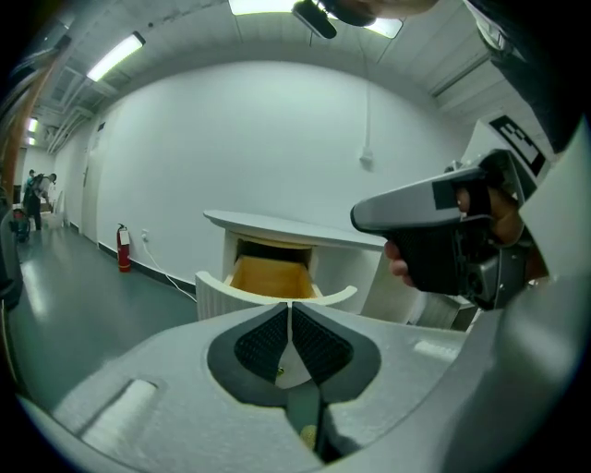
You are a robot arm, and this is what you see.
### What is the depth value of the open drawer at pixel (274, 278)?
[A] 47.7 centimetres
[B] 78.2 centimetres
[A] 47.7 centimetres

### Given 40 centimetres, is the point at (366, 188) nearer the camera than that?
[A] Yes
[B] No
[B] No

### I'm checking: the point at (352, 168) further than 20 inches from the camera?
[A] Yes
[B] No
[A] Yes

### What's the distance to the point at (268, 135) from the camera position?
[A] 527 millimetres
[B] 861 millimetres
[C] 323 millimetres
[B] 861 millimetres

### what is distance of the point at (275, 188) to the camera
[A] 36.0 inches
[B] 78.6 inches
[A] 36.0 inches

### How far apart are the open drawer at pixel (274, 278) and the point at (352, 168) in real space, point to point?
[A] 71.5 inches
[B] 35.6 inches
[B] 35.6 inches

